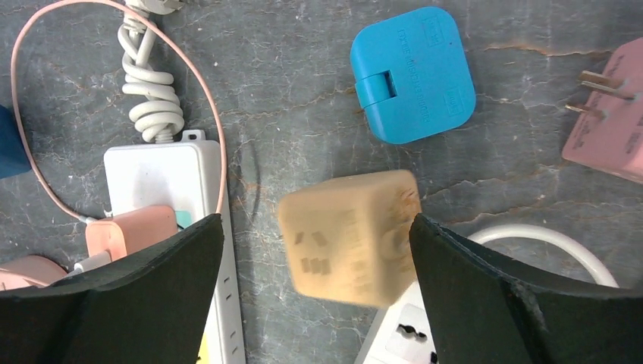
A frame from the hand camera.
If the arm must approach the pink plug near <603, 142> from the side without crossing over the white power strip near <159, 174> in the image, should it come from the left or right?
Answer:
right
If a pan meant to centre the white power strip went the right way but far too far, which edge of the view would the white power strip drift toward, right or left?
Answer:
right
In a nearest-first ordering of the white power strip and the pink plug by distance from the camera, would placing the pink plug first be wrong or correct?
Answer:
correct
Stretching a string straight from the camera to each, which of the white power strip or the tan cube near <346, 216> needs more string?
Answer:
the white power strip
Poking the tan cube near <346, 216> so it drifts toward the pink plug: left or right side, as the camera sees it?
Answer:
left
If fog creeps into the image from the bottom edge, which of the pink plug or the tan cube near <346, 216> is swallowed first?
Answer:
the tan cube
